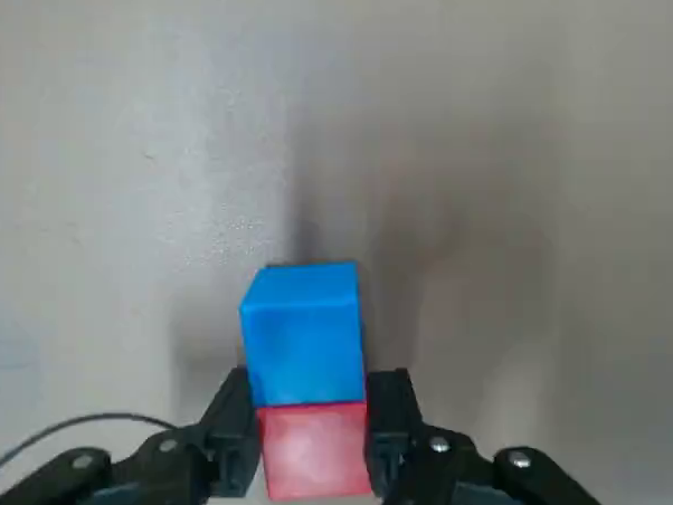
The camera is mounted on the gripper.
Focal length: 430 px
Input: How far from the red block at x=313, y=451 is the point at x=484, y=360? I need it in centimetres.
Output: 8.0 centimetres
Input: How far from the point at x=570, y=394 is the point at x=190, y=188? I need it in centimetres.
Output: 16.9 centimetres
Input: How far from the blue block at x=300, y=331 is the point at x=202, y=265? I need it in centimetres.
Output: 5.6 centimetres
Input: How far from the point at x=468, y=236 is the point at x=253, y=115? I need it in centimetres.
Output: 9.0 centimetres
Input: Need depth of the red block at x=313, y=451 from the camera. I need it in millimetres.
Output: 127 millimetres
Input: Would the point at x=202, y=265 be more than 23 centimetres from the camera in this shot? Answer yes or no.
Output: no
